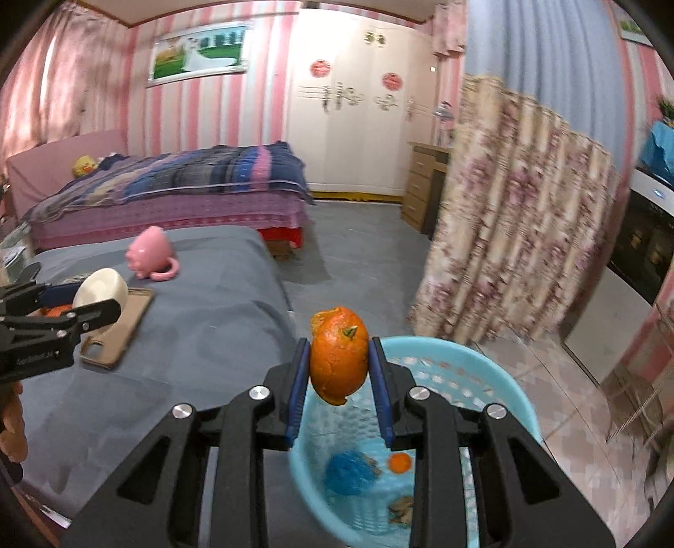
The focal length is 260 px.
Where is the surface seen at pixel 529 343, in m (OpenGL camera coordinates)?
(0.946, -0.331, -0.993)

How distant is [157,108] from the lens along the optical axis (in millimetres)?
2109

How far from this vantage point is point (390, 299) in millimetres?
1246

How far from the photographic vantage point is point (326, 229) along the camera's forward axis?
1.94m

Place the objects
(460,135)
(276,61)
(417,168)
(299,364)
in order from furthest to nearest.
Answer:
(276,61), (417,168), (460,135), (299,364)

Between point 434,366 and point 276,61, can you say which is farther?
point 276,61

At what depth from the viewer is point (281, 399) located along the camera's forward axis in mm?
78

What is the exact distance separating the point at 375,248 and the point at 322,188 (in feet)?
3.95

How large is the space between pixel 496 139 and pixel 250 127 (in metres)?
2.89

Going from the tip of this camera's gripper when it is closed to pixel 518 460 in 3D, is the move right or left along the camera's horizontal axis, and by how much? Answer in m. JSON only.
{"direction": "right", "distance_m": 0.049}

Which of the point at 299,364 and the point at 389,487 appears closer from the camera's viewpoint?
the point at 299,364

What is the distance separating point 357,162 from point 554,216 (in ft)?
7.12

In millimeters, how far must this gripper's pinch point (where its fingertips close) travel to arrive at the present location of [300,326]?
926

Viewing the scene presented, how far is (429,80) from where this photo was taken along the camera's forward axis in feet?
7.01

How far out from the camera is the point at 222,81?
86.09 inches

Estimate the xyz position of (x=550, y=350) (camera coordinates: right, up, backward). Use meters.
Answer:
(1.082, -0.375, -0.949)

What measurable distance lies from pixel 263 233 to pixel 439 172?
1.41 metres

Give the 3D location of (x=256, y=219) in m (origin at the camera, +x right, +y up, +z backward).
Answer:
(-0.404, 0.285, -1.232)

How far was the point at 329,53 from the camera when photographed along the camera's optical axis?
6.064 feet

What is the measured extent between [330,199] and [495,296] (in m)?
2.16

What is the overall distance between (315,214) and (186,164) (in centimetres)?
123.3

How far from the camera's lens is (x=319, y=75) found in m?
1.97

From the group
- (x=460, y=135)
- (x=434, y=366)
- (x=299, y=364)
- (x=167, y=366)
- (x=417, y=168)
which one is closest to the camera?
(x=299, y=364)

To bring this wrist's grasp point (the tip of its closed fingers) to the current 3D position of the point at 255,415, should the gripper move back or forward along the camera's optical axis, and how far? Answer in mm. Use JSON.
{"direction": "back", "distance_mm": 62}

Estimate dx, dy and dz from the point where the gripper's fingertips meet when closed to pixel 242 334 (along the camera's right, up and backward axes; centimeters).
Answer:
(-11.3, -3.2, -15.9)

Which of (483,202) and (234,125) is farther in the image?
(234,125)

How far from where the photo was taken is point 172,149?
245.2 cm
